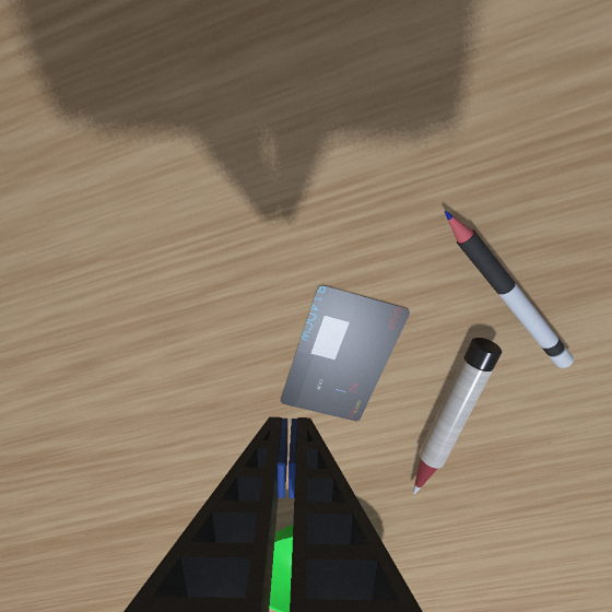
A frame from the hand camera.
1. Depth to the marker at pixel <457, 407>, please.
21.8 cm
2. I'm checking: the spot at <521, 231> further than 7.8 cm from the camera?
yes
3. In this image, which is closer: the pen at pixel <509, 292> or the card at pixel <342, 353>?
the pen
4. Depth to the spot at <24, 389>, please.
23.7 cm
